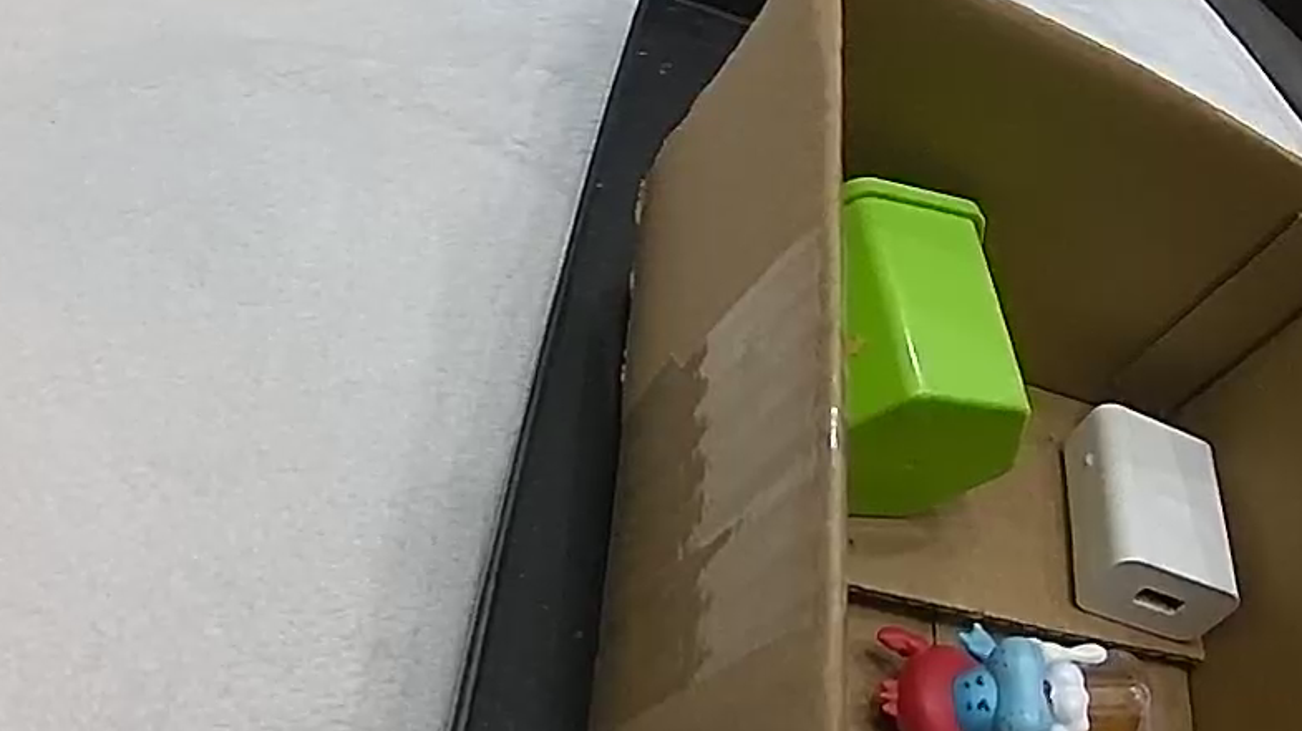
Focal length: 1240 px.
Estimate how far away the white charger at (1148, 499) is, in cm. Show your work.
Physical span ≈ 5.1 cm
Edge pixels: (1142, 415), (1158, 639)
Apparent span = sqrt((1158 - 1142)^2 + (639 - 415)^2) = 225 px
Distance from the camera = focal length * physical span / apparent span = 1240 * 5.1 / 225 = 28.1 cm
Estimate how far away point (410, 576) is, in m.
0.223
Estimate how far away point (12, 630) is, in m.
0.187
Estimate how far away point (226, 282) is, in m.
0.236
